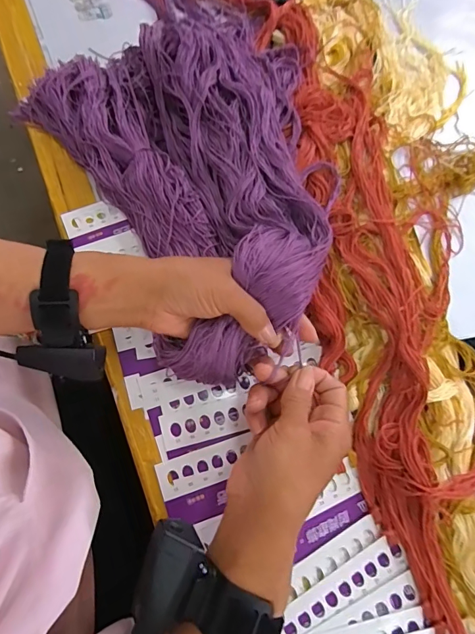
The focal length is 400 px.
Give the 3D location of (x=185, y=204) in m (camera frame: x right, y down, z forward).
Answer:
(-0.054, -0.110, 0.384)

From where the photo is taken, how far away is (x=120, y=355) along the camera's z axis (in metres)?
0.36

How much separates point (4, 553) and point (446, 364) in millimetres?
379

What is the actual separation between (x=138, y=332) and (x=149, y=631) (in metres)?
0.23

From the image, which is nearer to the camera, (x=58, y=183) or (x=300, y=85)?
(x=58, y=183)

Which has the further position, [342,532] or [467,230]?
[467,230]

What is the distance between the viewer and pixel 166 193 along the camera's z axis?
0.38 meters

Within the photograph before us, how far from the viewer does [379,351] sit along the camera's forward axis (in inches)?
15.44

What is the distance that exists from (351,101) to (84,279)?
364 millimetres

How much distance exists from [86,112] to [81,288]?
8.92 inches

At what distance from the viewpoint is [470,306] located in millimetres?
426

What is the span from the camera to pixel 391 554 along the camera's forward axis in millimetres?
354

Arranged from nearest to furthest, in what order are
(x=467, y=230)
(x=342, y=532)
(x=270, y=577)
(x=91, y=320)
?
(x=270, y=577)
(x=91, y=320)
(x=342, y=532)
(x=467, y=230)

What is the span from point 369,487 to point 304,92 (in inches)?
16.29

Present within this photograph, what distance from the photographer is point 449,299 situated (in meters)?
0.41

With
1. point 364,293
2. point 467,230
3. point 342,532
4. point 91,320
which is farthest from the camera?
point 467,230

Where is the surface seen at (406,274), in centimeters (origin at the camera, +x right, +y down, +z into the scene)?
(15.4, -4.0, 40.1)

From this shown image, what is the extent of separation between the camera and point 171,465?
0.34 metres

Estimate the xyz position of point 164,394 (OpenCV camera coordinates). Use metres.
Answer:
(-0.070, 0.070, 0.360)

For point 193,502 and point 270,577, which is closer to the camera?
point 270,577

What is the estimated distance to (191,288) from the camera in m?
0.29

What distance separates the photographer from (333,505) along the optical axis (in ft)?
1.18

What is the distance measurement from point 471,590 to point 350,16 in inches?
24.55
